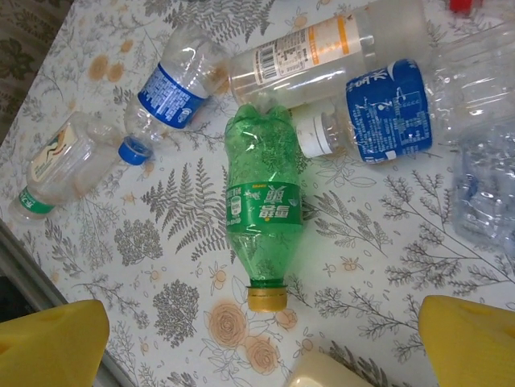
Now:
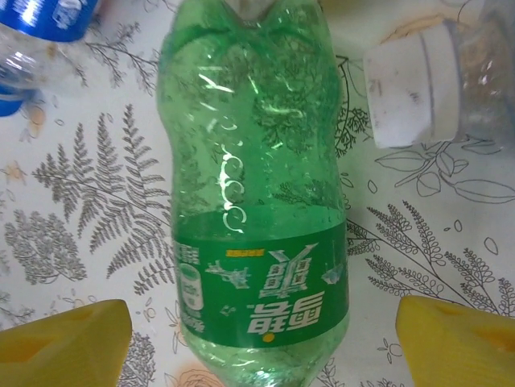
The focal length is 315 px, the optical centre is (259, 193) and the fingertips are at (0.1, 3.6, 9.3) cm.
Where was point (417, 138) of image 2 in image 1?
[315, 149]
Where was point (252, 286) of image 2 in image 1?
[261, 198]
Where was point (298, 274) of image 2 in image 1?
[279, 196]
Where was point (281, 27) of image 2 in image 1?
[273, 117]
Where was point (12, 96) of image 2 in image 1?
[144, 154]
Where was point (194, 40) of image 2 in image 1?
[238, 120]
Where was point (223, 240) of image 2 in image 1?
[250, 182]
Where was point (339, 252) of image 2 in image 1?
[296, 195]
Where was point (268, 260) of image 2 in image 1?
[267, 188]
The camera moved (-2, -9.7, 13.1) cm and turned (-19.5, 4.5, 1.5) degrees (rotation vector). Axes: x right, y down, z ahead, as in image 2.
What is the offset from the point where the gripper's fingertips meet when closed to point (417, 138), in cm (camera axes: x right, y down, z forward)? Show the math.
In image 1: (315, 149)
Lens distortion: small
Corrected for the turn = (315, 149) rotated by (19.5, -4.5, -1.5) degrees = (292, 29)
Disparity in x = 292 - 417 = -125 px
Pixels from centre = 292 - 259 = 33 px
Depth = (focal length * move right - pixels from centre * move ahead) / disparity = (315 * (-2) - 33 * 13.1) / (-125) = (-630 - 432.3) / (-125) = -1062.3 / (-125) = 8.5 cm
Right of the camera = (x - centre x) * depth / focal length = (417 - 259) * 8.5 / 315 = 4.3 cm
Down from the camera = (y - centre y) * depth / focal length = (138 - 193) * 8.5 / 315 = -1.5 cm
From the fingertips = (right, down, depth) - fingertips = (4.3, -1.5, 8.5) - (0.1, 3.6, 9.3) = (4.2, -5.1, -0.8) cm
Between the fingers? no
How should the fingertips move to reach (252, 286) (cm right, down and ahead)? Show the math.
In image 1: (261, 198)
Lens distortion: small
Corrected for the turn = (261, 198) rotated by (19.5, -4.5, -1.5) degrees = (234, 87)
Disparity in y = 87 - 286 = -199 px
Pixels from centre = 87 - 193 = -106 px
Depth = (focal length * move down - pixels from centre * move ahead) / disparity = (315 * (-9.7) - (-106) * 13.1) / (-199) = (-3055.5 - (-1388.6)) / (-199) = -1666.9 / (-199) = 8.4 cm
Right of the camera = (x - centre x) * depth / focal length = (252 - 259) * 8.4 / 315 = -0.2 cm
Down from the camera = (y - centre y) * depth / focal length = (286 - 193) * 8.4 / 315 = 2.5 cm
From the fingertips = (right, down, depth) - fingertips = (-0.2, 2.5, 8.4) - (0.1, 3.6, 9.3) = (-0.3, -1.1, -0.9) cm
Between the fingers? maybe
